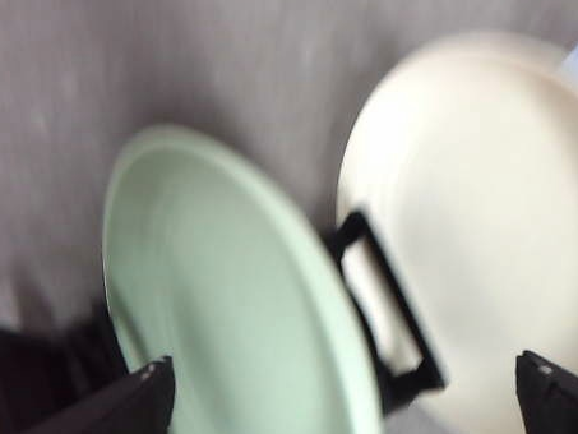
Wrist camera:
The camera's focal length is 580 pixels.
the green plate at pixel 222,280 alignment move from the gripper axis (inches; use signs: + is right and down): (-2.1, 1.0)
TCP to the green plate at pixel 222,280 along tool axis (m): 0.114
